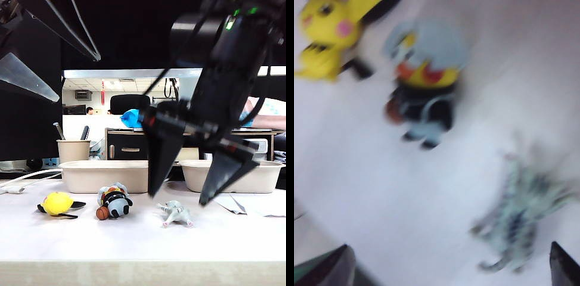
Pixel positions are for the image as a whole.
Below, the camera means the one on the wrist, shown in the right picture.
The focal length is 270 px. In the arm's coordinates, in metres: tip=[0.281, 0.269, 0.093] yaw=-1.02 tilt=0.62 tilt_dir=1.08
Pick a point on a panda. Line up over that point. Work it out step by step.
Panda: at (424, 83)
Spot straight below the gripper: (497, 207)
Gap right in the picture ~ -0.028 m
Gap up in the picture ~ 0.063 m
Picture right, in the arm's axes = (cos(yaw), sin(yaw)) = (cos(-1.02), sin(-1.02)) = (0.523, -0.852)
Picture up, in the arm's axes = (-sin(yaw), cos(yaw)) = (0.852, 0.523)
Move = gap right * picture right + gap up * picture up = -0.028 * (0.523, -0.852) + 0.063 * (0.852, 0.523) = (0.039, 0.057) m
Target = tip + move = (0.281, 0.269) + (0.039, 0.057) = (0.320, 0.326) m
Distance to move = sqrt(0.039**2 + 0.057**2) = 0.069 m
Lined up to begin with (within 0.02 m)? 0.069 >= 0.02, so no
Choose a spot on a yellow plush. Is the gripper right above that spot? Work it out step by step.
Yellow plush: at (325, 32)
Spot straight below the gripper: (497, 207)
Gap right in the picture ~ -0.092 m
Gap up in the picture ~ 0.094 m
Picture right, in the arm's axes = (cos(yaw), sin(yaw)) = (cos(-1.02), sin(-1.02)) = (0.523, -0.852)
Picture up, in the arm's axes = (-sin(yaw), cos(yaw)) = (0.852, 0.523)
Move = gap right * picture right + gap up * picture up = -0.092 * (0.523, -0.852) + 0.094 * (0.852, 0.523) = (0.032, 0.128) m
Target = tip + move = (0.281, 0.269) + (0.032, 0.128) = (0.313, 0.397) m
Distance to move = sqrt(0.032**2 + 0.128**2) = 0.132 m
Lined up (within 0.02 m)? 0.132 >= 0.02, so no
